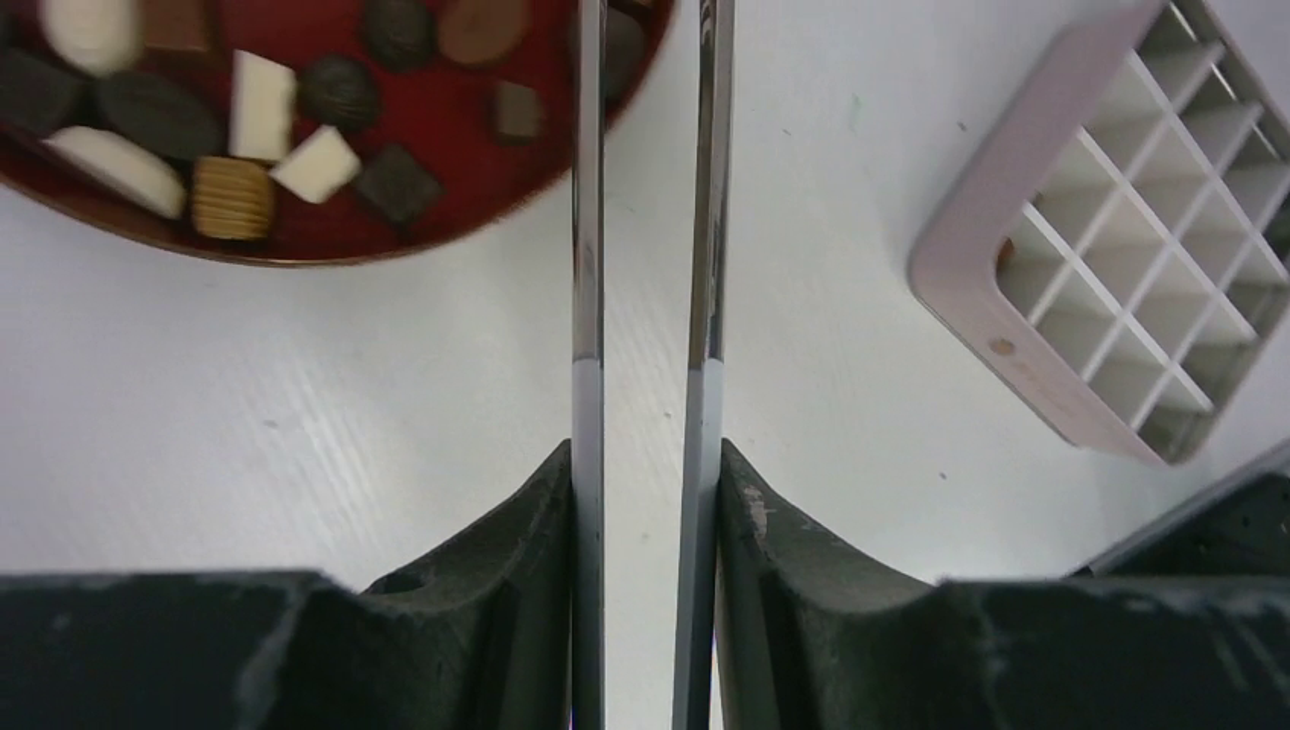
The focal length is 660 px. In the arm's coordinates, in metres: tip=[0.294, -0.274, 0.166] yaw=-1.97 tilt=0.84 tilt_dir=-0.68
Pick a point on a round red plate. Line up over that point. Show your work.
Round red plate: at (437, 99)
Where the gripper would land: (549, 382)
Offset right in the picture ~ -0.044 m
Offset up in the picture ~ 0.117 m
Picture right, in the arm's axes = (cos(yaw), sin(yaw)) = (cos(-1.97), sin(-1.97)) = (-0.389, -0.921)
Picture up, in the arm's axes = (-sin(yaw), cos(yaw)) = (0.921, -0.389)
Move = offset right * picture right + offset up * picture up = -0.044 * (-0.389, -0.921) + 0.117 * (0.921, -0.389) = (0.125, -0.005) m
Goal = tip + move = (0.294, -0.274) + (0.125, -0.005) = (0.419, -0.279) m
Length of the move = sqrt(0.125**2 + (-0.005)**2) = 0.125 m
Already lined up (within 0.02 m)? 0.125 >= 0.02, so no
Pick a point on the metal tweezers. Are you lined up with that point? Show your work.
Metal tweezers: at (695, 592)
Where the gripper would land: (549, 382)
Offset right in the picture ~ -0.003 m
Offset up in the picture ~ -0.018 m
Picture right, in the arm's axes = (cos(yaw), sin(yaw)) = (cos(-1.97), sin(-1.97)) = (-0.389, -0.921)
Picture up, in the arm's axes = (-sin(yaw), cos(yaw)) = (0.921, -0.389)
Move = offset right * picture right + offset up * picture up = -0.003 * (-0.389, -0.921) + (-0.018) * (0.921, -0.389) = (-0.015, 0.010) m
Goal = tip + move = (0.294, -0.274) + (-0.015, 0.010) = (0.279, -0.264) m
Length of the move = sqrt((-0.015)**2 + 0.010**2) = 0.018 m
Lined up (within 0.02 m)? 0.018 < 0.02, so yes
